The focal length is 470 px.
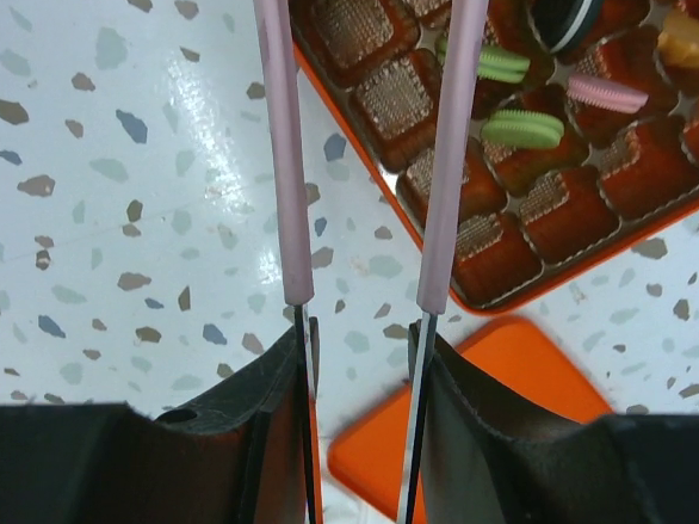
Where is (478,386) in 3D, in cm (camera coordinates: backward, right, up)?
(-8.7, 2.4, -2.3)

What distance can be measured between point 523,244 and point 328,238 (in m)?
0.112

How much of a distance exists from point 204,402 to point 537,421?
0.053 meters

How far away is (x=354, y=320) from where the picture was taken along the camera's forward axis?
308mm

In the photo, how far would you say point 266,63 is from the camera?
9.7 centimetres

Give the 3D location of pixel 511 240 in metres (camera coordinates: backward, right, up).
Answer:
(-0.270, 0.094, 0.012)

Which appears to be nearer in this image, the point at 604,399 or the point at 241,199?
the point at 241,199

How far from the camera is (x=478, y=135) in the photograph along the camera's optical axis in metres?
0.214

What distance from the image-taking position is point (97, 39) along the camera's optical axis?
23.5 centimetres

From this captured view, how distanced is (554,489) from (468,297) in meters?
0.204

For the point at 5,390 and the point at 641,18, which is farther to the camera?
the point at 5,390

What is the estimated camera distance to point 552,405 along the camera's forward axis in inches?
13.38

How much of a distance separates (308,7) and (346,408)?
25.6cm

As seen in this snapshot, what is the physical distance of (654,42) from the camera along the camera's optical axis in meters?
0.196

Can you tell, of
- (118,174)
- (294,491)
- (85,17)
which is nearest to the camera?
(294,491)

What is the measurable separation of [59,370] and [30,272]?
2.90 inches

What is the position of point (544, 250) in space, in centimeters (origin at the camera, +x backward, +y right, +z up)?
(-24.9, 10.5, 0.6)

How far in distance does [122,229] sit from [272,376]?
8.74 inches

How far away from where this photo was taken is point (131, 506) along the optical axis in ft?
0.133

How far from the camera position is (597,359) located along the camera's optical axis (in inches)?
12.84

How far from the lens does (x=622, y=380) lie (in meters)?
0.335

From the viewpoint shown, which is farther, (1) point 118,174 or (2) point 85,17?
(1) point 118,174

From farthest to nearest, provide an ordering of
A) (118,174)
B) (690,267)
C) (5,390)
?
(5,390) → (690,267) → (118,174)
